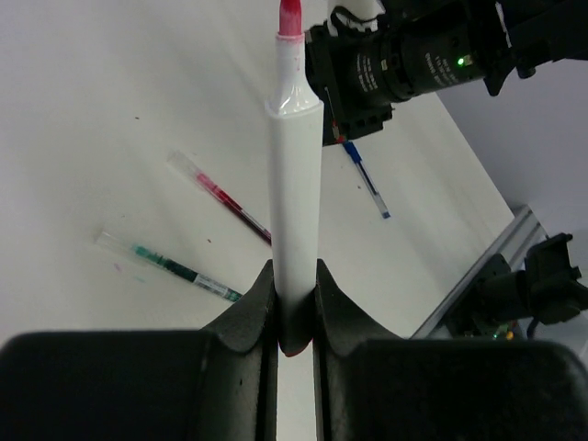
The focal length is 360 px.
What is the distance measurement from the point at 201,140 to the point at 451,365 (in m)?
0.371

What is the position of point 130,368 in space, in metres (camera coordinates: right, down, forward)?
(-0.015, 0.013, 0.033)

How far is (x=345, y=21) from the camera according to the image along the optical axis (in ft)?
0.977

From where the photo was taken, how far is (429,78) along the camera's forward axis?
25.3 cm

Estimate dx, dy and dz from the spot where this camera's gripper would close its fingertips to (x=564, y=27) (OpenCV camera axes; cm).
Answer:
(14.5, -12.4, 4.3)

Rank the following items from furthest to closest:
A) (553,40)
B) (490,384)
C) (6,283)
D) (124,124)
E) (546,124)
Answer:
(546,124)
(124,124)
(6,283)
(553,40)
(490,384)

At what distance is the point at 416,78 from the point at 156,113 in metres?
0.245

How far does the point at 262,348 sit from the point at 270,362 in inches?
0.74

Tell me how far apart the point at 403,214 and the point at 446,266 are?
10.0 cm

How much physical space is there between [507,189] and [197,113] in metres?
0.645

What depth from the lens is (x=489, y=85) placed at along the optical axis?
9.85 inches

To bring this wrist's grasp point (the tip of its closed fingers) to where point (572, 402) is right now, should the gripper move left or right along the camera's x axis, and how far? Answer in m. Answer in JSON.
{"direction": "right", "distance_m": 0.025}

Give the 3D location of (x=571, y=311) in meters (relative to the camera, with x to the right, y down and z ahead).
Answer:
(0.307, 0.102, 0.403)

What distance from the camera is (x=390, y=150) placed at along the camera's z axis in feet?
1.779

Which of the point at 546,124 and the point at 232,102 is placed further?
the point at 546,124

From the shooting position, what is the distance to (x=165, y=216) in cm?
32.2

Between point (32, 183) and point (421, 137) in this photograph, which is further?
point (421, 137)

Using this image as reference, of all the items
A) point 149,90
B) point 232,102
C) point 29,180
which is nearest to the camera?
point 29,180

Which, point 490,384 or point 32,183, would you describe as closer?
point 490,384

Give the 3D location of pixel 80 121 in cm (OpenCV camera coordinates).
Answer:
(-19.2, -8.8, 31.2)

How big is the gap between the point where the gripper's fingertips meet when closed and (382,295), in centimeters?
30.5

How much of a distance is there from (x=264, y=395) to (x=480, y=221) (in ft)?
2.037

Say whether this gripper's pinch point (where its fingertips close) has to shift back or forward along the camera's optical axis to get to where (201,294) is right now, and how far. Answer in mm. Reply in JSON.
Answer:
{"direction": "forward", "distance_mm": 165}

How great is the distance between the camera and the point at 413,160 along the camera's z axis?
56.7 centimetres

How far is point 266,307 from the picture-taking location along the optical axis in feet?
0.312

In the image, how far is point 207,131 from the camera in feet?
1.240

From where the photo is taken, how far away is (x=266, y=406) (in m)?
0.077
